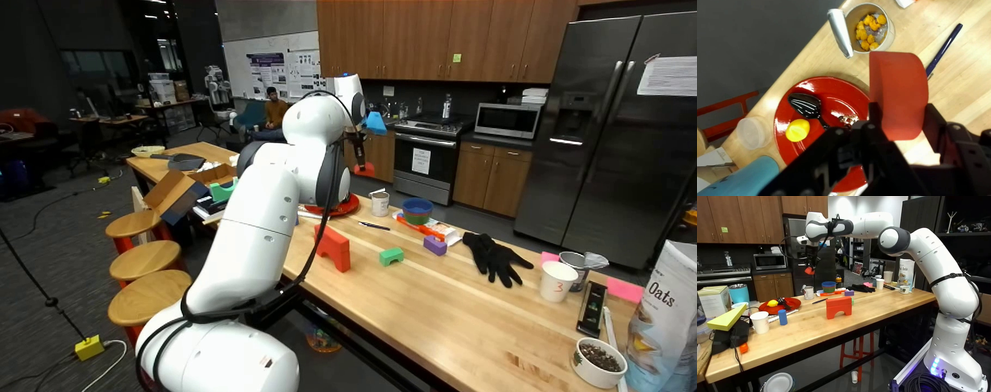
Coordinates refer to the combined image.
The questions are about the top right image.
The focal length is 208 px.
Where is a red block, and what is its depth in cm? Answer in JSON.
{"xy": [900, 85], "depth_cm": 15.2}
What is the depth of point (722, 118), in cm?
207.5
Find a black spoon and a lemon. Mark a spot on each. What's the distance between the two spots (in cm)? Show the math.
Black spoon: pixel (804, 105), depth ≈ 45.2 cm
Lemon: pixel (797, 130), depth ≈ 46.2 cm
Offset in the image plane ≈ 5.9 cm
Depth offset = 46.2 − 45.2 = 1.0 cm
Straight-line distance = √(offset in the image plane² + depth offset²) = √(5.9² + 1.0²) = 6.0 cm
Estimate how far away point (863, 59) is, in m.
0.435
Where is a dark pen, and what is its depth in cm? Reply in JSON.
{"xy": [943, 50], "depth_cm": 38.3}
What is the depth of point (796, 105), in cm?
45.4
